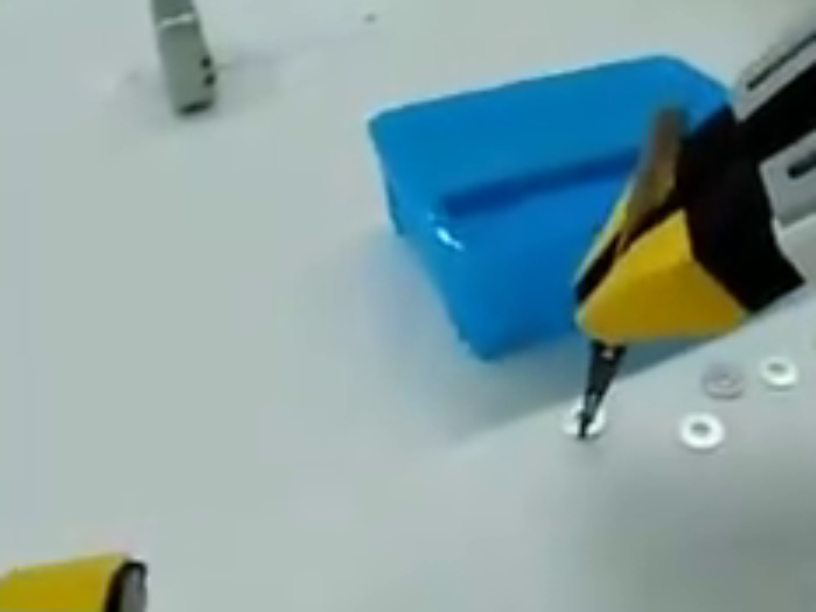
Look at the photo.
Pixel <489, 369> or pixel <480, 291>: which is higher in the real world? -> Pixel <480, 291>
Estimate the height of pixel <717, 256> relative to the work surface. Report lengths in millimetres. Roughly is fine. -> Roughly 102 millimeters
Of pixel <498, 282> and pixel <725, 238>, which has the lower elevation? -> Pixel <498, 282>
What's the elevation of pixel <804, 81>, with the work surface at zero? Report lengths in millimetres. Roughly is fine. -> Roughly 130 millimeters
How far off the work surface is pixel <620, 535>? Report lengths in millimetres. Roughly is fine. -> Roughly 0 millimeters
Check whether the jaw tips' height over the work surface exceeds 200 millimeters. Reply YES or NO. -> NO
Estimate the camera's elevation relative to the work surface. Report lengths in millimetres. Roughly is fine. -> Roughly 209 millimeters
